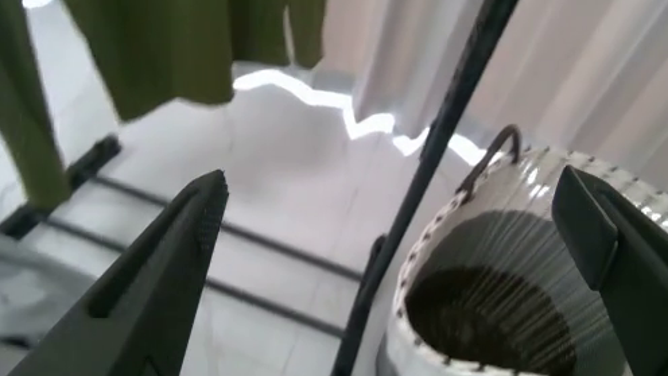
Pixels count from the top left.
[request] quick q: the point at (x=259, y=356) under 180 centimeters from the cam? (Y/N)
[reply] Y.
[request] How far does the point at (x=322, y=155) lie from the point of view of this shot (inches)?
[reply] 48.3 inches.
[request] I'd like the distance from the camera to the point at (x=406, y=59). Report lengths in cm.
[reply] 121.8 centimeters.
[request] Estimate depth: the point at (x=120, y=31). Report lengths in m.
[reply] 0.579 meters.
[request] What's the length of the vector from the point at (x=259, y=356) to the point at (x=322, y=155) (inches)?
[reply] 23.1 inches.
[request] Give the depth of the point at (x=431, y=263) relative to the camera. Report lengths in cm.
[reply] 72.6 centimeters.
